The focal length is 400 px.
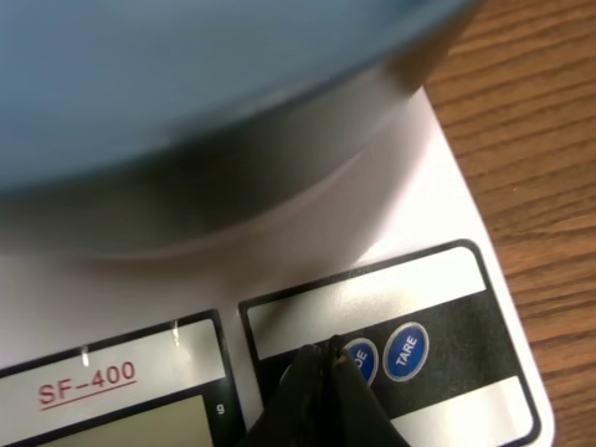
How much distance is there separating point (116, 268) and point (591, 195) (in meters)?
0.16

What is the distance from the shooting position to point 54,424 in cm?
10.0

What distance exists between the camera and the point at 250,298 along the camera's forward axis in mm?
108

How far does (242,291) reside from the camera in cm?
10.8

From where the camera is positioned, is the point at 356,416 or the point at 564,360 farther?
the point at 564,360

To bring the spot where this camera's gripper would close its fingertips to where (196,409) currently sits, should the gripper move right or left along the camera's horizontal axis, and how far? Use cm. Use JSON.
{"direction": "left", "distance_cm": 3.2}

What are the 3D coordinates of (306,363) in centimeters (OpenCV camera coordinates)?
(0.2, 2.8, 8.2)

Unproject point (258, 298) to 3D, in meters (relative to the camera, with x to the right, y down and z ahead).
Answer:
(-0.010, 0.020, 0.108)

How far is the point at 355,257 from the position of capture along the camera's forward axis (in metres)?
0.11

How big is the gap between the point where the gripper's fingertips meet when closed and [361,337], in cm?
1.5

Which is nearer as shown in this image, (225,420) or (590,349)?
(225,420)

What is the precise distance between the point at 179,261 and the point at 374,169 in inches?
2.37

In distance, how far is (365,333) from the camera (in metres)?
0.11

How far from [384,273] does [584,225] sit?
8.4cm

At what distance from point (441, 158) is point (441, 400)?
0.07m

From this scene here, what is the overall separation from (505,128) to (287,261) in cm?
10.3

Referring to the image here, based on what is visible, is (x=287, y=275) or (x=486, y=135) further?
(x=486, y=135)

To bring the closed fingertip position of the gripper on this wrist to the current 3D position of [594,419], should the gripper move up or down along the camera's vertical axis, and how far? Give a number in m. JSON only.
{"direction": "down", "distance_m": 0.025}

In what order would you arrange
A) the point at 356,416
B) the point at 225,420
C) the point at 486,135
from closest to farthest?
the point at 356,416, the point at 225,420, the point at 486,135

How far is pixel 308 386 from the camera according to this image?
0.07 m

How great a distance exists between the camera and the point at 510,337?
0.346 feet

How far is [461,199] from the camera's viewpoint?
0.12 metres

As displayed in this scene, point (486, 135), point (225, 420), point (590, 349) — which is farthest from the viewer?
point (486, 135)

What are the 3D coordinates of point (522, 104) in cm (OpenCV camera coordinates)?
(8.9, -4.7, 15.3)

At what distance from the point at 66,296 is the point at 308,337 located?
6.3cm

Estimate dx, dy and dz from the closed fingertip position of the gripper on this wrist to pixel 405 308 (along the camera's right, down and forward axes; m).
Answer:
(0.022, -0.011, 0.012)

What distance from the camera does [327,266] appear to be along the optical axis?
11.0 cm
